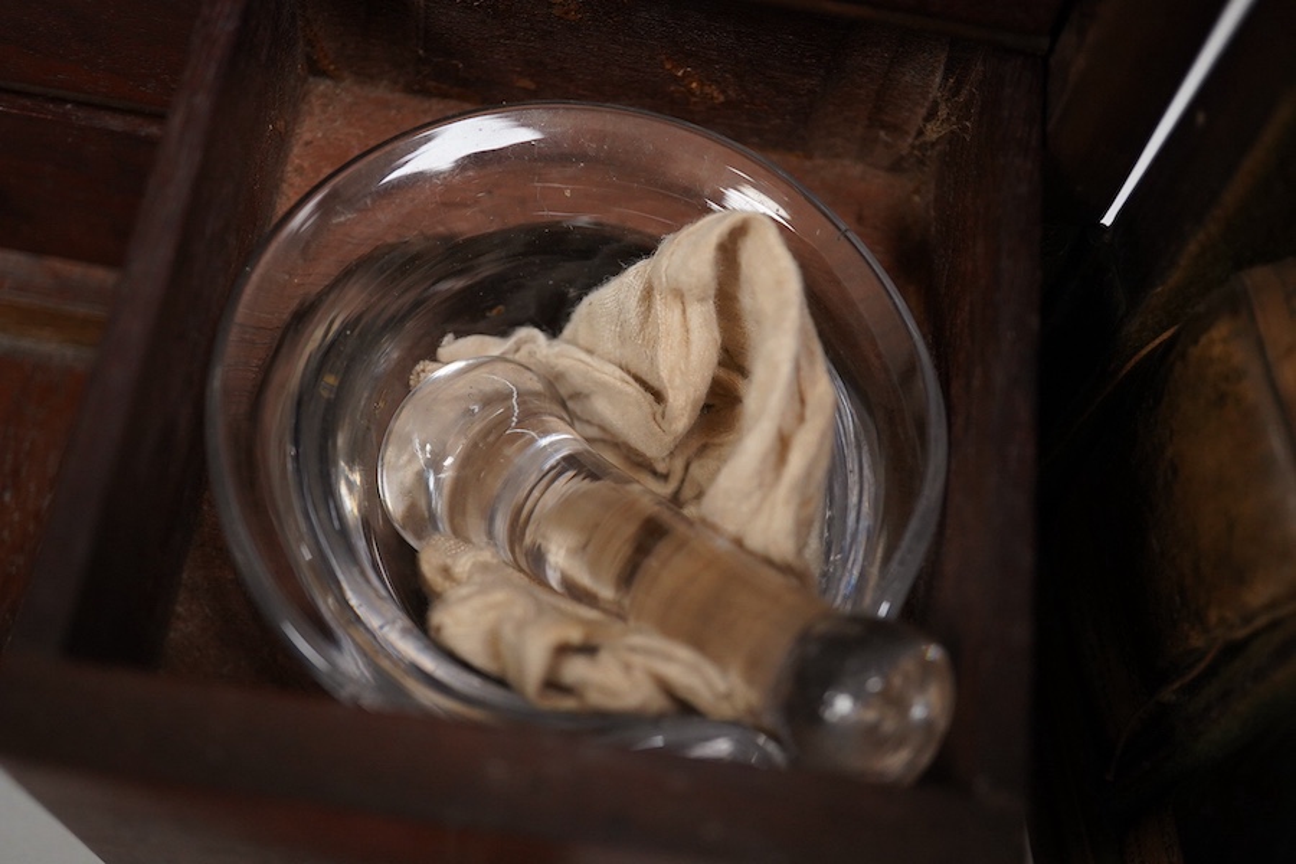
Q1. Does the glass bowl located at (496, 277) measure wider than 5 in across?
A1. no

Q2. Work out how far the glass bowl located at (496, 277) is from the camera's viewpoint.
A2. It's 8.5 in away.

